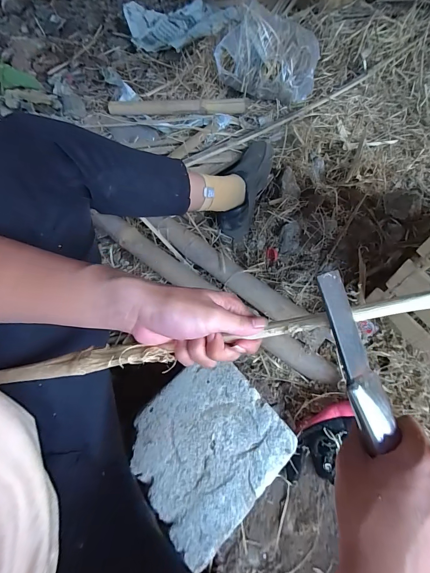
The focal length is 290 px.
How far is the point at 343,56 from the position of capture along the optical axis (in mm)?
809

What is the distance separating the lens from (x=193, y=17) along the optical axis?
1.053 metres

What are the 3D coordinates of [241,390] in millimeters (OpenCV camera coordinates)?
(48, 149, 489)

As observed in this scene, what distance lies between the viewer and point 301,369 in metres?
0.556

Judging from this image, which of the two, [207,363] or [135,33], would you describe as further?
[135,33]

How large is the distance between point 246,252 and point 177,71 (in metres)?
0.742

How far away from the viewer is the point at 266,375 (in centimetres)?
58.1

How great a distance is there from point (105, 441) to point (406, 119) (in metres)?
1.004

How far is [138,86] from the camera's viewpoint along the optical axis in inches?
37.93

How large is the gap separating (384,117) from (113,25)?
49.04 inches

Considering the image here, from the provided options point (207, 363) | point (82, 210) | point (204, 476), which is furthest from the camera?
point (204, 476)

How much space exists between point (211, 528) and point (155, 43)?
1449mm

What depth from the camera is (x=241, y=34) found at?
70.7 centimetres

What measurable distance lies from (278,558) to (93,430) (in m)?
0.342

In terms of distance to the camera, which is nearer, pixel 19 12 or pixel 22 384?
pixel 22 384

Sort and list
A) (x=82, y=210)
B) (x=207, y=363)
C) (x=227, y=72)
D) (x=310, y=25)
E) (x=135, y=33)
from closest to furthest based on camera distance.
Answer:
(x=207, y=363), (x=82, y=210), (x=227, y=72), (x=310, y=25), (x=135, y=33)

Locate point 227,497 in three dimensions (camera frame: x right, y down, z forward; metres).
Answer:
(0.024, 0.266, 0.450)

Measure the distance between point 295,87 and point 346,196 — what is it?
36.6cm

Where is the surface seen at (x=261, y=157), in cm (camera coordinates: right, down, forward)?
(12.4, -33.7, 69.5)

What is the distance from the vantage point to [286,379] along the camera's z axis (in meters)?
0.569

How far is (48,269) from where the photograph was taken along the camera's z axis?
1.016ft

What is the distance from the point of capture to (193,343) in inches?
11.79

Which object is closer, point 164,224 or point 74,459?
point 74,459
